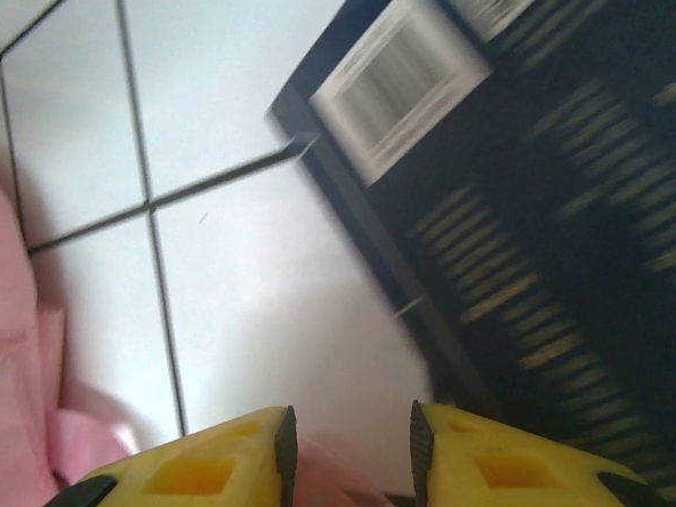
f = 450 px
Looking through the camera, point <46, 75> is about 20.4 cm away.
Seen from the camera, point <182, 113> lies at a depth of 15.7 cm.
Looking through the camera, point <267, 437> is about 7.3 cm away.
From where the picture was taken, point <353, 168> is about 10.8 cm away.
The range offset of point <234, 75> beyond point <279, 111> is 2.1 cm.
From where the picture was taken, point <626, 51> is about 7.5 cm away.
